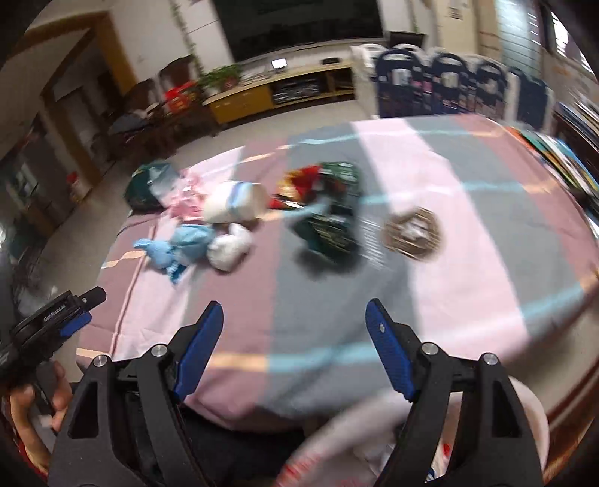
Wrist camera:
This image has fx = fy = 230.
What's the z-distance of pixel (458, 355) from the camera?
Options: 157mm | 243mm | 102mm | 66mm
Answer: 157mm
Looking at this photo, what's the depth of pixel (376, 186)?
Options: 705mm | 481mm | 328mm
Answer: 328mm
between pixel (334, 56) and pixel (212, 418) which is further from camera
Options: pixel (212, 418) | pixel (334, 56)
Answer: pixel (334, 56)
